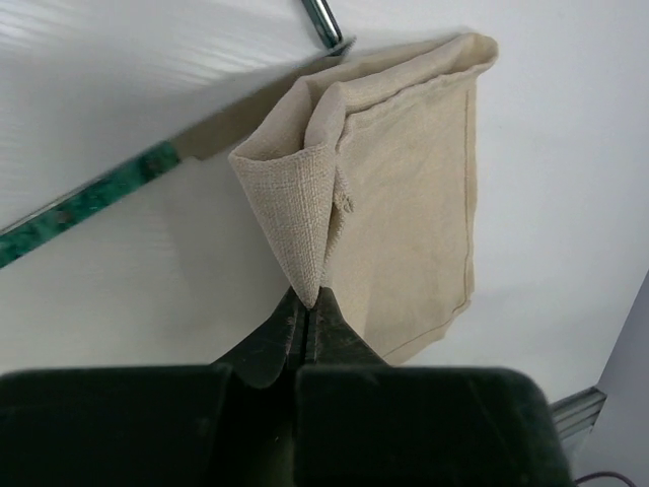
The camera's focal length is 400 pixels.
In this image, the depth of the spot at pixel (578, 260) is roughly 48 cm.
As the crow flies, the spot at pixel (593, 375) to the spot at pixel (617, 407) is 11 cm.
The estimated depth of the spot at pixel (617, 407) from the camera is 71 cm.
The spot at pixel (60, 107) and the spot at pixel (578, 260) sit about 53 cm from each other.
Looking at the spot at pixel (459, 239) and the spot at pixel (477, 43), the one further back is the spot at pixel (459, 239).
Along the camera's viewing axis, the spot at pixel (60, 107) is 17 cm out.
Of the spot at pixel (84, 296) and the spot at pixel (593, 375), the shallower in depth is the spot at pixel (84, 296).
